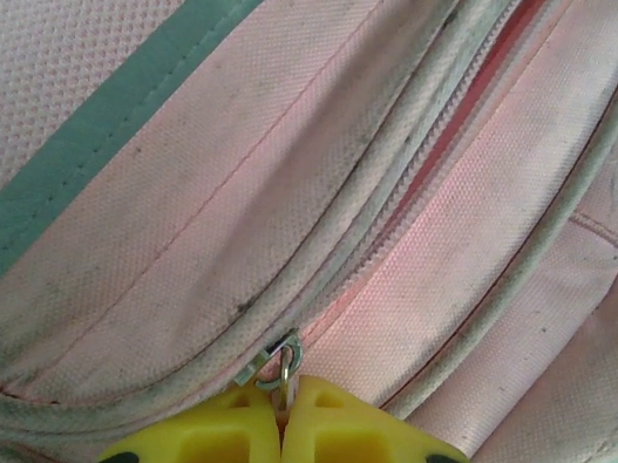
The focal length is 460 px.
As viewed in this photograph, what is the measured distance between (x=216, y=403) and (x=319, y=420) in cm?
1.8

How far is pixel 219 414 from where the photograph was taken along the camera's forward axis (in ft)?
0.244

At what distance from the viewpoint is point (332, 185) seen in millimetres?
88

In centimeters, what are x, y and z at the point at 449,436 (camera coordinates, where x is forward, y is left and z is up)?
(11.0, -3.3, -4.8)

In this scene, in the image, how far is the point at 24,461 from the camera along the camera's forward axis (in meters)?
0.078

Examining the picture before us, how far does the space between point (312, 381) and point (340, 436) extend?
0.058 feet

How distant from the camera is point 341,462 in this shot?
73mm

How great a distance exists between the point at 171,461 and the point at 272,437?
0.59 inches

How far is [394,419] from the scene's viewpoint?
0.075 meters

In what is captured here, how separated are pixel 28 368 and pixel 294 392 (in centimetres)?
4.8

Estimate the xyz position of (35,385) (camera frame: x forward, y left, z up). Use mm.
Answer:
(79, 49, -28)

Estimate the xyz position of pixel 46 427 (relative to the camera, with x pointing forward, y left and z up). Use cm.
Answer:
(7.7, 4.6, -3.4)

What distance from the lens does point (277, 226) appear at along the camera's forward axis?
3.41 inches

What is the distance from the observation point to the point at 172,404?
7.9 centimetres

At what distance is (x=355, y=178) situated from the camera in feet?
0.291

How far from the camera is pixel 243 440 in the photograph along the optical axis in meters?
0.071
